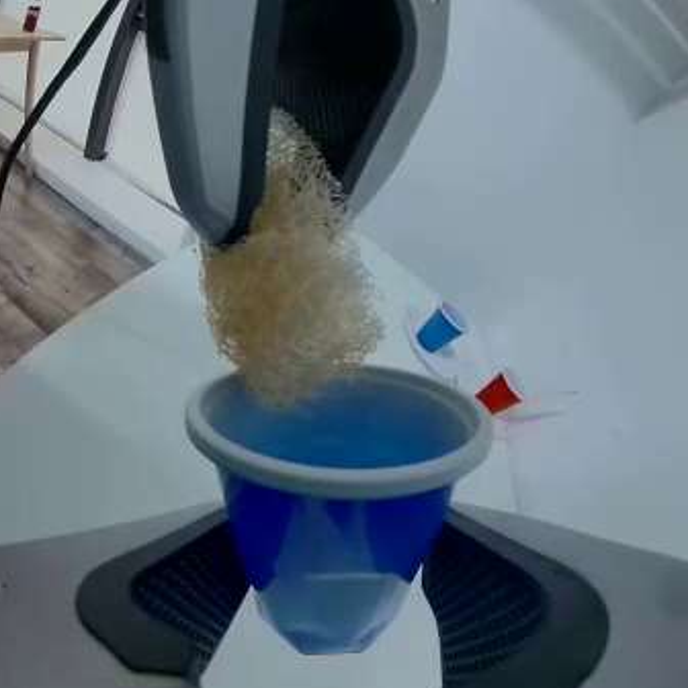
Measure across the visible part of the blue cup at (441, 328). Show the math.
Physical span ≈ 9.0 cm
Endpoints: (423, 347), (459, 311)
Span in the image = √((459 − 423)² + (347 − 311)²) = 51 px
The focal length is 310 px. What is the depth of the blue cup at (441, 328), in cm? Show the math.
Depth = focal length × physical span ÷ span in the image = 310 × 9.0 ÷ 51 = 54.7 cm
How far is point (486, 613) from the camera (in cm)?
6.4
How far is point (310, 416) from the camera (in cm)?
10.2
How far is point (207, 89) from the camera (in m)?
0.052
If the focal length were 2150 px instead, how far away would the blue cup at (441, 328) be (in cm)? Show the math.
Depth = focal length × physical span ÷ span in the image = 2150 × 9.0 ÷ 51 = 379.4 cm
